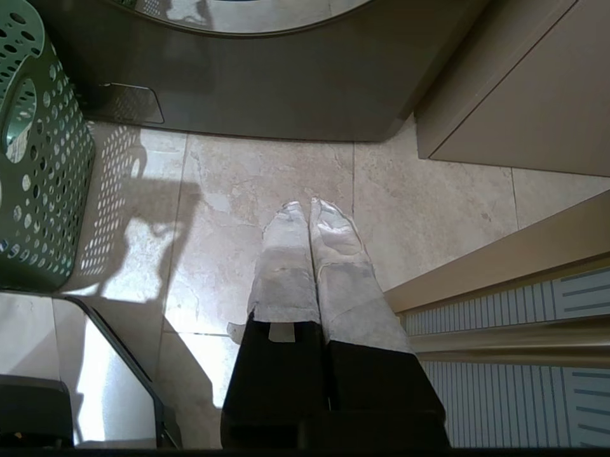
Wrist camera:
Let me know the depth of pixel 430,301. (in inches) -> 20.7 inches
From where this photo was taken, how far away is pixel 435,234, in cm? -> 81.5 centimeters
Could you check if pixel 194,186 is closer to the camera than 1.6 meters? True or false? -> True
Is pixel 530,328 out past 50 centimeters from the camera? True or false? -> False
